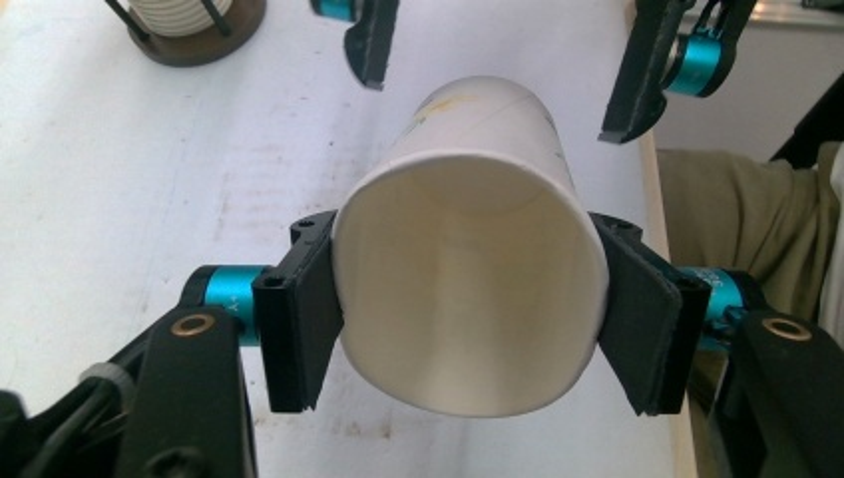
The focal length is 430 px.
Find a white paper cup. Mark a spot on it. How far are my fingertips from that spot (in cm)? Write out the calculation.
Where the fingertips would meet: pixel (459, 267), depth ≈ 11.4 cm
White paper cup: pixel (472, 275), depth ≈ 13.3 cm
Forward = object depth − fingertip depth = 13.3 − 11.4 = 1.9 cm
Right of the fingertips ≈ 0.6 cm
Down from the fingertips ≈ 0.4 cm
Total distance = √(forward² + right² + down²) = √(1.9² + 0.6² + 0.4²) = 2.0 cm
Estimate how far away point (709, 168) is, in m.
0.341
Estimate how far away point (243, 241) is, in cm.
26.8
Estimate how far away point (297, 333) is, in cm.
7.7
